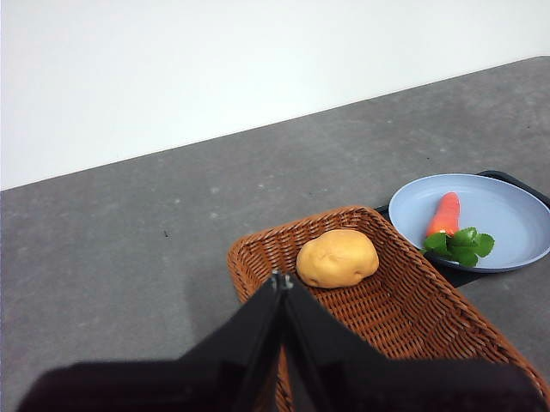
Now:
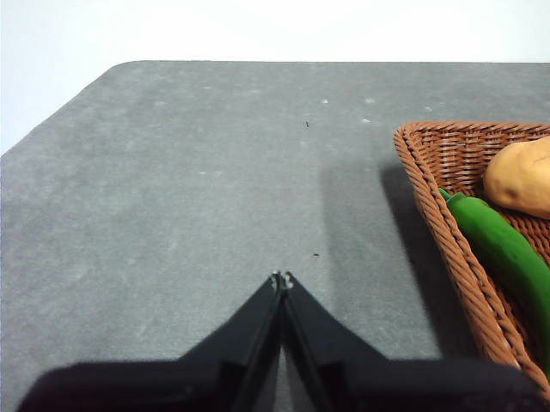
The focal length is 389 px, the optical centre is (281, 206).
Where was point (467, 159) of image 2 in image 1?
[286, 252]
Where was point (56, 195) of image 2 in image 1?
out of view
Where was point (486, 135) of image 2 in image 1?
[293, 232]
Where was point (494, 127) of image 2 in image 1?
[296, 226]
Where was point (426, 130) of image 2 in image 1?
[251, 243]
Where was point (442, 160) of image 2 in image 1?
[269, 258]
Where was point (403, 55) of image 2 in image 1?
[235, 127]
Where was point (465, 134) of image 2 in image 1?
[278, 237]
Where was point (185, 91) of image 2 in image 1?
[43, 225]
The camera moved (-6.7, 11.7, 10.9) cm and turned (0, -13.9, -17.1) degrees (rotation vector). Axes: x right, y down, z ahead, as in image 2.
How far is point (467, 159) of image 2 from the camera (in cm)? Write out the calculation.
Match in image 1: (286, 252)
Lens distortion: small
Corrected for the turn = (286, 252) rotated by (0, 13.9, 17.1) degrees = (367, 267)
Shift in y = 267 - 159 = 108 px
Pixels from centre = 267 - 206 = 61 px
Depth = (focal length * move down - pixels from centre * move ahead) / shift = (389 * 11.7 - 61 * 10.9) / 108 = (4551.3 - 664.9) / 108 = 3886.4 / 108 = 36.0 cm
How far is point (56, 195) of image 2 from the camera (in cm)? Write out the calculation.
Match in image 1: out of view, so can't triangulate
Depth by eye ≈ 37.0 cm
